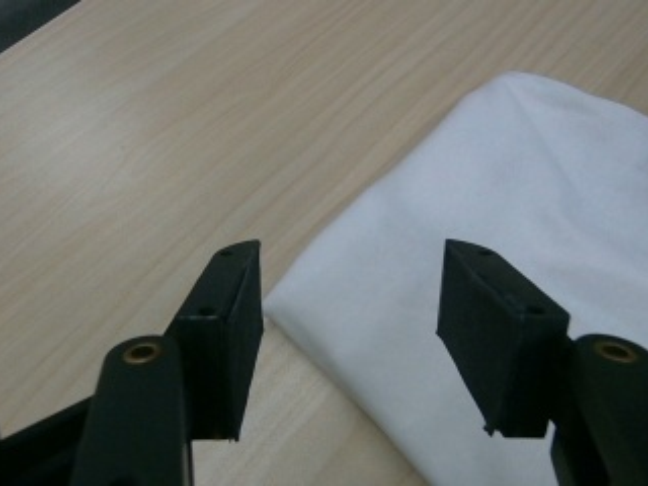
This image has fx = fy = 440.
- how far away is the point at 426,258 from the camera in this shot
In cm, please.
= 17.0
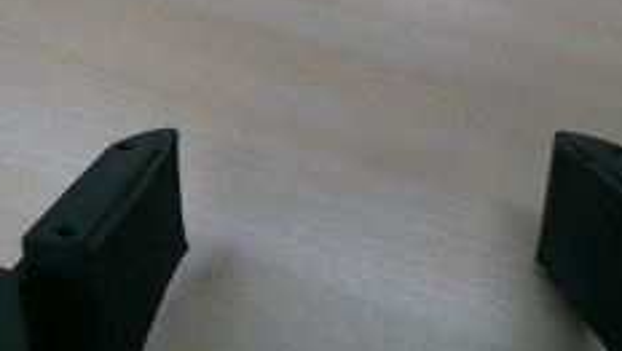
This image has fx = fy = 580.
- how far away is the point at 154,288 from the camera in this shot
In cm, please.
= 8.3
